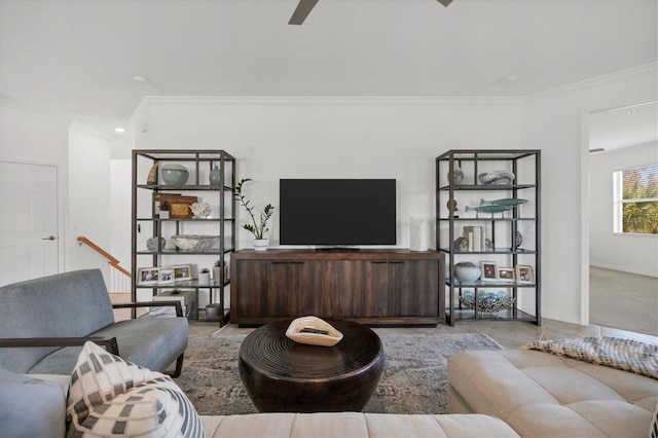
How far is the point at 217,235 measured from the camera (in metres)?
3.43

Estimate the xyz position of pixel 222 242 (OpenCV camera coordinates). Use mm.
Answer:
(-1173, 255, 3090)

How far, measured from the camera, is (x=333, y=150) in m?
3.56

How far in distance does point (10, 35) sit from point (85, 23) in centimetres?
75

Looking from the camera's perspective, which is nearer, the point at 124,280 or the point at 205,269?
the point at 205,269

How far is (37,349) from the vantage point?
1.54 m

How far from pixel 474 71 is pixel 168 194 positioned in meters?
3.62

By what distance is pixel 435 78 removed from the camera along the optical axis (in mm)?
3051

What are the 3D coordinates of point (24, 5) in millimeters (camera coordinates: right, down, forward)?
(-2170, -1519, 1996)

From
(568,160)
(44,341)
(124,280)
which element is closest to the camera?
(44,341)

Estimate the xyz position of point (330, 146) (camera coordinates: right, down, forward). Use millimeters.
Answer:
(20, -920, 3559)

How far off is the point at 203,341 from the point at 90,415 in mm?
2240

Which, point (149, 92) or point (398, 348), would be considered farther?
point (149, 92)

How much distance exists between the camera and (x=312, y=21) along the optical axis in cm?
215

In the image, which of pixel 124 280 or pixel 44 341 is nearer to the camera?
pixel 44 341

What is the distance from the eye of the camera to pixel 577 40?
7.92 feet

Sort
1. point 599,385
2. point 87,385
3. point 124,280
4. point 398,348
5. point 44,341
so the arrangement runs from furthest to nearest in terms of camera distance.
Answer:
point 124,280
point 398,348
point 44,341
point 599,385
point 87,385

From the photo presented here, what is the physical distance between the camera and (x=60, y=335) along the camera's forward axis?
1.64 m

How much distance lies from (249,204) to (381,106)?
2082 millimetres

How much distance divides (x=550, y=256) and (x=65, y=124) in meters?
6.95

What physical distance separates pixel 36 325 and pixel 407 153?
360 cm

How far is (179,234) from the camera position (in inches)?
136

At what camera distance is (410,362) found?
2.26 metres
